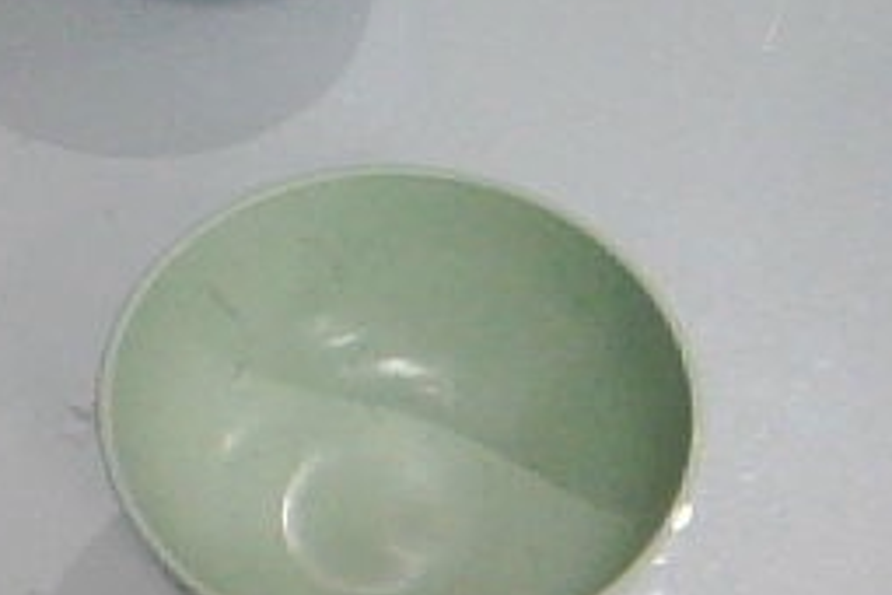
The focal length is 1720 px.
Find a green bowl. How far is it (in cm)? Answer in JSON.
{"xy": [393, 400], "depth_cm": 42.6}
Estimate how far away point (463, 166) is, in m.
0.49
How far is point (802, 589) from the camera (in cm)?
42.8
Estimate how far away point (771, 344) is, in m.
0.47
